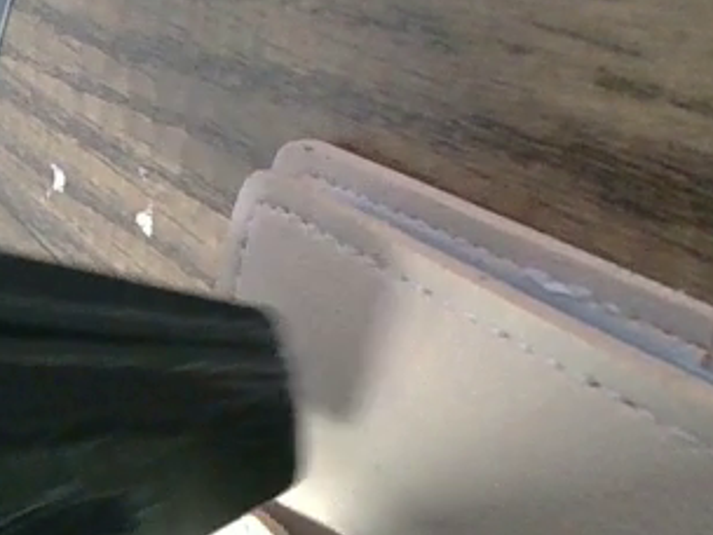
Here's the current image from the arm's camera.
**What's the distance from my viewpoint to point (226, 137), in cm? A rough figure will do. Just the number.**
13

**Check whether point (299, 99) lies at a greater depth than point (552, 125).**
yes

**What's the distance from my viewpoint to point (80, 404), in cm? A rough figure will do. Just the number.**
7

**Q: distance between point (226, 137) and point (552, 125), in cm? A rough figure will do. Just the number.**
6

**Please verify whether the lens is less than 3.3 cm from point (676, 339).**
no

